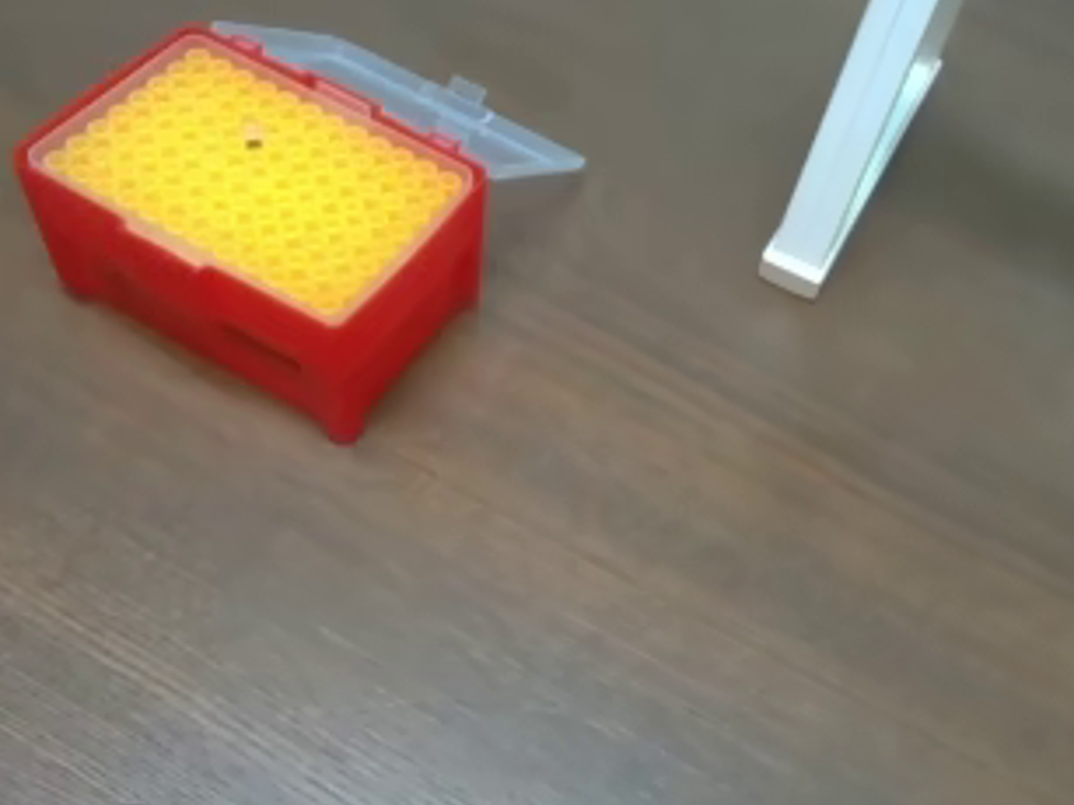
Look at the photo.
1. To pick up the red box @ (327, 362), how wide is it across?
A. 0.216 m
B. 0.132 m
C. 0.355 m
B
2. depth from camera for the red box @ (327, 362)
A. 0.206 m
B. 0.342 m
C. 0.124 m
B
